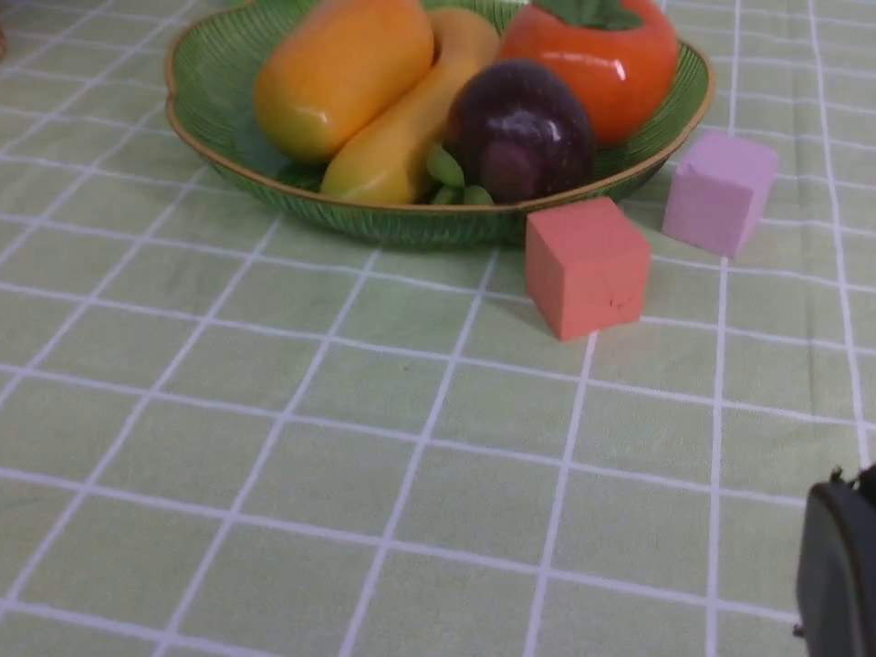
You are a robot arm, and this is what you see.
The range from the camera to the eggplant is 32 centimeters.
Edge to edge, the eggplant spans 6 centimeters.
